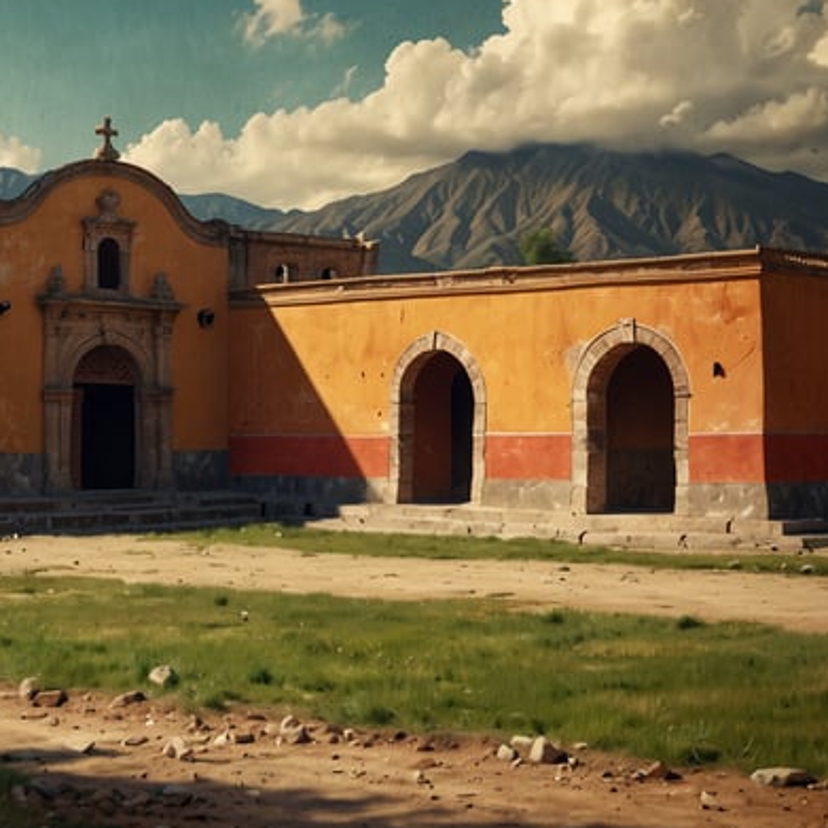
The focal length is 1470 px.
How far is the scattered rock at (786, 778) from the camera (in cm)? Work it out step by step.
Opposite edges: (750, 778), (815, 778)
Actual size ≈ 36.4 cm
Size in the image = 815 - 750 = 65 px
Distance from the camera = focal length × actual size / size in the image = 1470 × 36.4 / 65 = 823.2 cm
